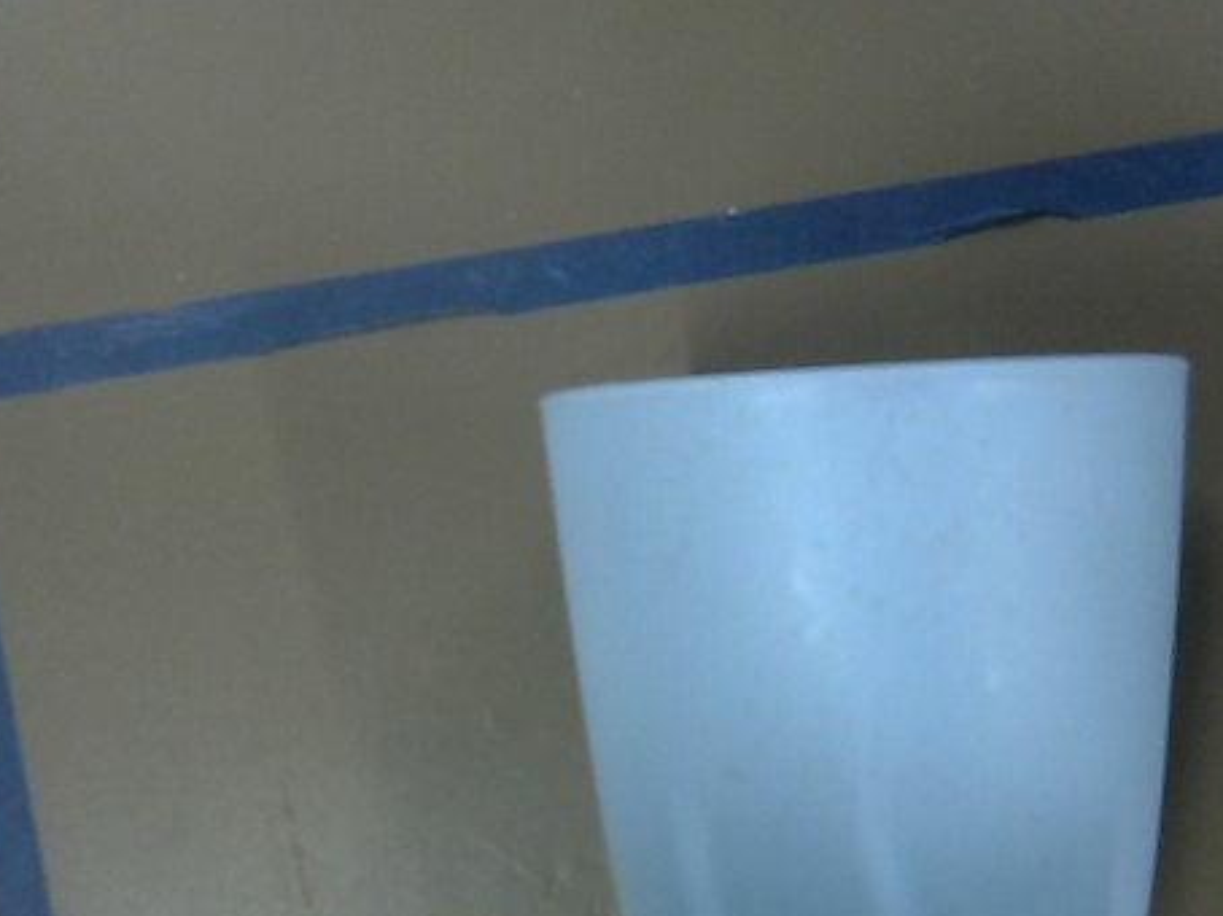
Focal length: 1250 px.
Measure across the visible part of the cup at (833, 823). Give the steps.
Real size ≈ 6.7 cm
Edges: (608, 836), (1159, 805)
Size in pixels = √((1159 − 608)² + (836 − 805)²) = 552 px
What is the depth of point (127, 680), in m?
0.198
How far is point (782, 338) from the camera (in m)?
0.196
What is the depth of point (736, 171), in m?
0.194
